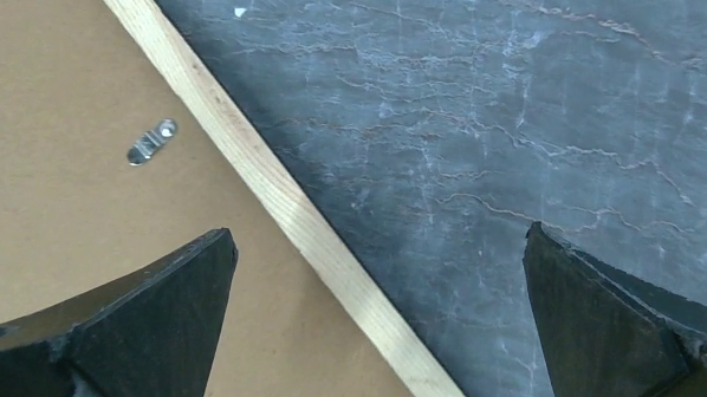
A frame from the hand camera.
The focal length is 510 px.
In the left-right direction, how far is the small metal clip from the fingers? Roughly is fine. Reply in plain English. Looks like 90 millimetres left.
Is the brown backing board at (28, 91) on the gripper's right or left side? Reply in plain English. Should be left.
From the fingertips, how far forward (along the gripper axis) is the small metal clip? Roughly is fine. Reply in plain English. About 64 millimetres.
